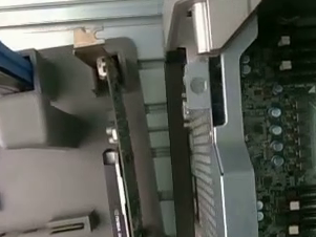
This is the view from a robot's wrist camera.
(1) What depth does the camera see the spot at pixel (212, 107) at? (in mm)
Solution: 223 millimeters
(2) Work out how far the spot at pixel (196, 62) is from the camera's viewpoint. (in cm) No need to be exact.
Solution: 23 centimeters
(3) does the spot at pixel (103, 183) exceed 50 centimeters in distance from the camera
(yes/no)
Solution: no
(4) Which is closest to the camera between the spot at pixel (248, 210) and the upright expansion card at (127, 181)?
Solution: the spot at pixel (248, 210)
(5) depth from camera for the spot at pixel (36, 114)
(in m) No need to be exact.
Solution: 0.23 meters
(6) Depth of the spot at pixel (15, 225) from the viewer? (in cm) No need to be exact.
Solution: 36 centimeters
